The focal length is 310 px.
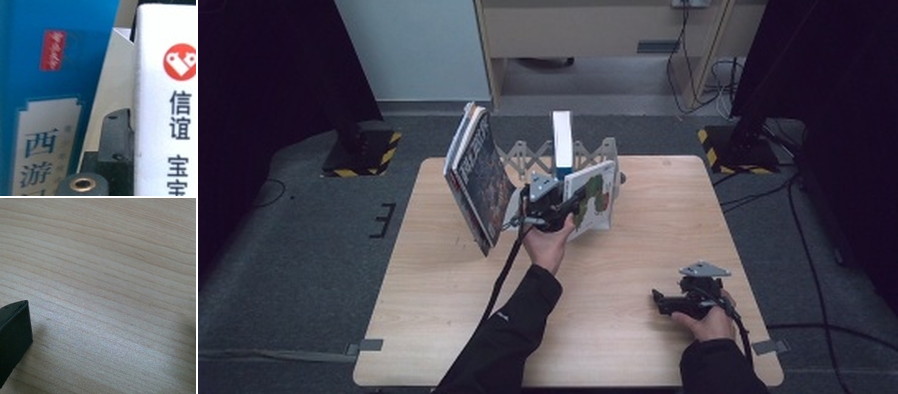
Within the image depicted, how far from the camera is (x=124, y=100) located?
260mm

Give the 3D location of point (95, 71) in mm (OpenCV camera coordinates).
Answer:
(0, -9, 108)

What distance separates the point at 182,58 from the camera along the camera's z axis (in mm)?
66

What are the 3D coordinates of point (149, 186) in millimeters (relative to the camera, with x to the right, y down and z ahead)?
(12, 20, 69)

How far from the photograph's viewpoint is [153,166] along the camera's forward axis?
0.069 m

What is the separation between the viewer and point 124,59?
0.845 ft

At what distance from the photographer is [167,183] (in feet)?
0.225

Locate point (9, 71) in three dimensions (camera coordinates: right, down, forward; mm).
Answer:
(-25, -7, 92)

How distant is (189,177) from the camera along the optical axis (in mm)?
68

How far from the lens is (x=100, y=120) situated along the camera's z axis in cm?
29.6

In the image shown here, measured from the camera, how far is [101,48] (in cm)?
10.4

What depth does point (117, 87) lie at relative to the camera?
10.57 inches
